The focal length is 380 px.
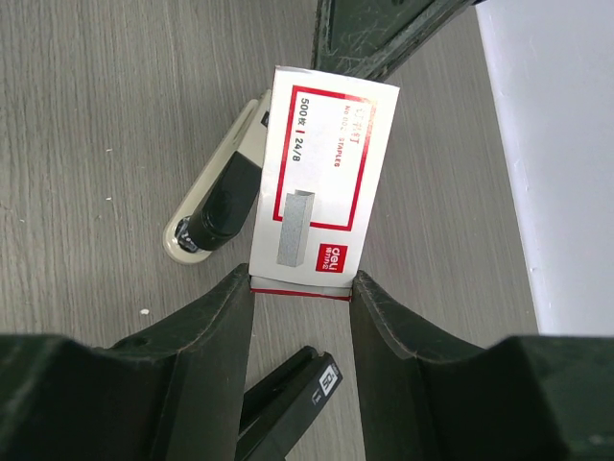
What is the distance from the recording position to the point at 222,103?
1.029 ft

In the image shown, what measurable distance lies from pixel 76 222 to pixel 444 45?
0.506 meters

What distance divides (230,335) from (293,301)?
229 mm

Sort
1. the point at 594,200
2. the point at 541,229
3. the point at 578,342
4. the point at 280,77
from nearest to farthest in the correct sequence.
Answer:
the point at 578,342 → the point at 280,77 → the point at 594,200 → the point at 541,229

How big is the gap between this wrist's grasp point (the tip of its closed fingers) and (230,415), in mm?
65

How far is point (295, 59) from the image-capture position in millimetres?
365

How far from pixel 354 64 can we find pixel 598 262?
1.783ft

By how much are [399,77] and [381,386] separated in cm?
44.2

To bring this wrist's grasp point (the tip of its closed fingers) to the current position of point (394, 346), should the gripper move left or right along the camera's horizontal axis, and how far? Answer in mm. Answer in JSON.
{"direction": "right", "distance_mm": 20}

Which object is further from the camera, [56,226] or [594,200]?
[594,200]

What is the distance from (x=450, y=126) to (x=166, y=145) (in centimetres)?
36.9

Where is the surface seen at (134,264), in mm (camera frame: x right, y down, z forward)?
(-119, 24, 256)

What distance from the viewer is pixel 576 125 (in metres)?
0.517

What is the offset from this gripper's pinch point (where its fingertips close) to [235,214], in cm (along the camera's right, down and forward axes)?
(-4.2, -2.8, 8.3)

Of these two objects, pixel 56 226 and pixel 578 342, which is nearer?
pixel 578 342

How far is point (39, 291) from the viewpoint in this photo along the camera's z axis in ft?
0.737

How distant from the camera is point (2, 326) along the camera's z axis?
0.212m

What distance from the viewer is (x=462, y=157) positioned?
1.627ft

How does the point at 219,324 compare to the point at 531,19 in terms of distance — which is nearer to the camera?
the point at 219,324

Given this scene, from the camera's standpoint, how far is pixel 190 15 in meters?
0.311

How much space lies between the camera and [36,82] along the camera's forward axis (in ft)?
0.795

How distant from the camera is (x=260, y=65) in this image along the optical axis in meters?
0.341

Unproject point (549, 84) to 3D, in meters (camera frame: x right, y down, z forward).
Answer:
(0.352, -0.212, 0.543)

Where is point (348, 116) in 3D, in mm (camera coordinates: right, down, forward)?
(12, -35, 116)

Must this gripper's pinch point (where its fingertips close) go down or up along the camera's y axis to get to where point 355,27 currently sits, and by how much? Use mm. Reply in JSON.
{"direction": "up", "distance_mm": 81}

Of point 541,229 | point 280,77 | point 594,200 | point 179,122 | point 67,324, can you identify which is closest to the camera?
point 280,77

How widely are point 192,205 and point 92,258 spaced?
0.250ft
